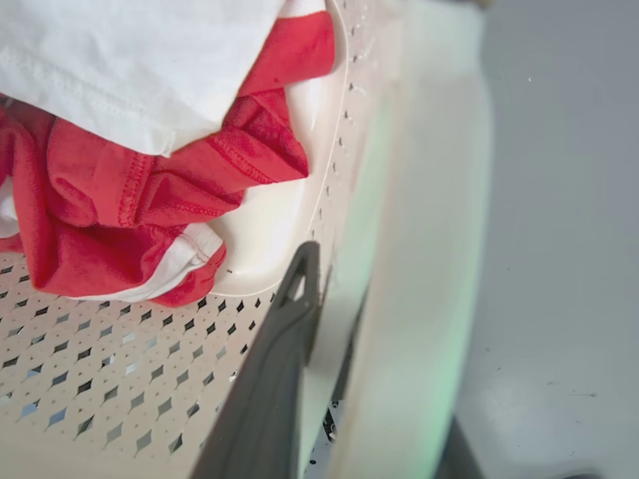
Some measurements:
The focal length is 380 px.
<question>From this vantage point, how far off is pixel (x=29, y=209)? I need it in cm. Return JSON.</question>
<answer>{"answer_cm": 16.3}</answer>
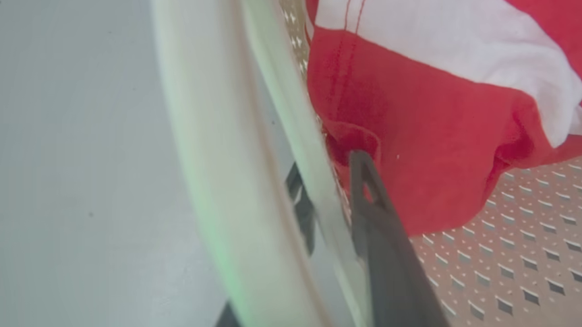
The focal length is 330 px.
<question>From this vantage point, how far off is pixel (x=167, y=154)? I need it in cm. Return JSON.</question>
<answer>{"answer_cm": 30.2}</answer>
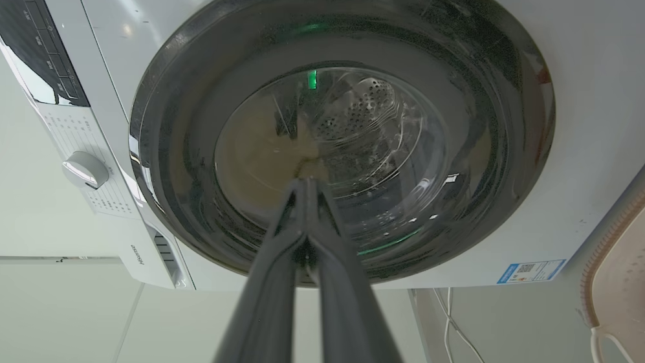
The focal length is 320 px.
<question>From this vantage point, how far off is pixel (x=73, y=41)? I need it in cm. Return JSON.</question>
<answer>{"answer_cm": 34.0}</answer>
